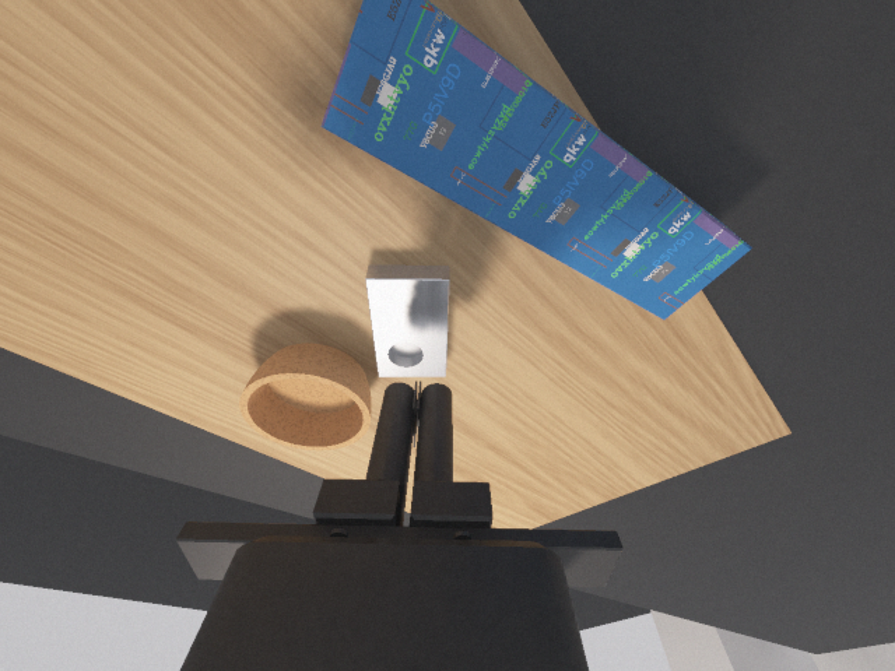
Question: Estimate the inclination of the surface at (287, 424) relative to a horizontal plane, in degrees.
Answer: About 82°.

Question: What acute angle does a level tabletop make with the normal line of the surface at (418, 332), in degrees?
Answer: About 90°.

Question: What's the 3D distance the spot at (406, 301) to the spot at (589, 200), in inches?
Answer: About 3.4 in.

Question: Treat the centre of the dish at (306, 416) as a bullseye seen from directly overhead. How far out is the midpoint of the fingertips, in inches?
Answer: About 2.7 in.

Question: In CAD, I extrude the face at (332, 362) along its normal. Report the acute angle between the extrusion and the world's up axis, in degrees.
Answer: About 79°.

